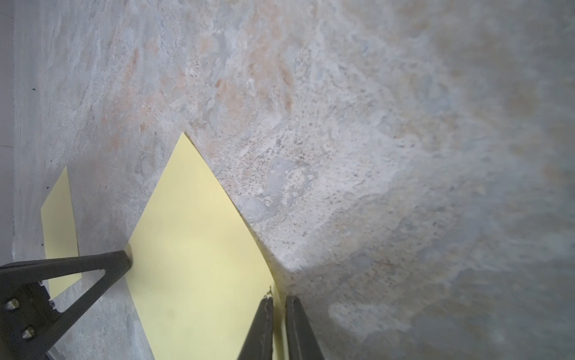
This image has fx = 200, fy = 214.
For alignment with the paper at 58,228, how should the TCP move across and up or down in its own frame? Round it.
Left: 33 cm, down: 9 cm.
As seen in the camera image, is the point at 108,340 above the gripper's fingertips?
No.
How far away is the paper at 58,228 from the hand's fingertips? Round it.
About 38 cm.
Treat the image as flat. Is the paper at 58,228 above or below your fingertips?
Above.
